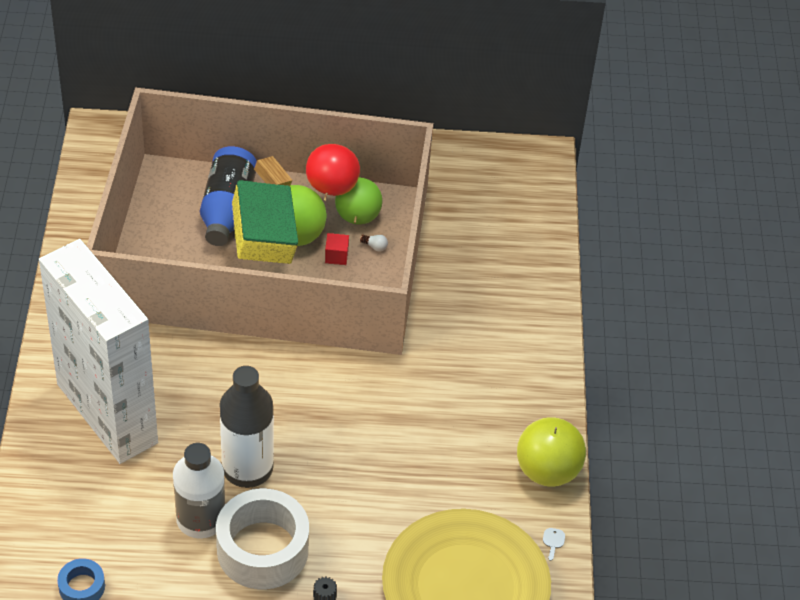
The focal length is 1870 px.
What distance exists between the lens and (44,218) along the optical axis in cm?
351.3

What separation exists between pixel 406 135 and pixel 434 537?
582mm

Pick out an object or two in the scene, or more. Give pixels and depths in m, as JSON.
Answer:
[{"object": "bottle", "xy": [198, 491], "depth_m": 2.112}]

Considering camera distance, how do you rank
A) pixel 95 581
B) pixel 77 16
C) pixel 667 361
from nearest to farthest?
pixel 95 581 → pixel 77 16 → pixel 667 361

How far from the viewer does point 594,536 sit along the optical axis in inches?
122.68

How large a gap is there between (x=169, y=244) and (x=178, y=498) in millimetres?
452

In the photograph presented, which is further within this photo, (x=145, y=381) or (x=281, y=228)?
(x=281, y=228)

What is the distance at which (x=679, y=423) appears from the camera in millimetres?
3277

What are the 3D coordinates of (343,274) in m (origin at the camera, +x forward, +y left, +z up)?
(2.452, 0.074, 0.033)

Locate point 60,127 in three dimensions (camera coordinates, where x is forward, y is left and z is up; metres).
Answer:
(3.670, 0.667, 0.339)

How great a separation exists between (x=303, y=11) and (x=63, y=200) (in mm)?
411

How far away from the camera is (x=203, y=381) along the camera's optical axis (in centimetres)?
233.0

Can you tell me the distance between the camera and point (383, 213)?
2526 millimetres

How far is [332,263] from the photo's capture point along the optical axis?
96.88 inches

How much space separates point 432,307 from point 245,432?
384 millimetres

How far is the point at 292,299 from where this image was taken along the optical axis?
7.598 feet

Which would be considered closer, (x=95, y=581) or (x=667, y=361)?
(x=95, y=581)

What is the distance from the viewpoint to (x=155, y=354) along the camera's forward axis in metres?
2.354
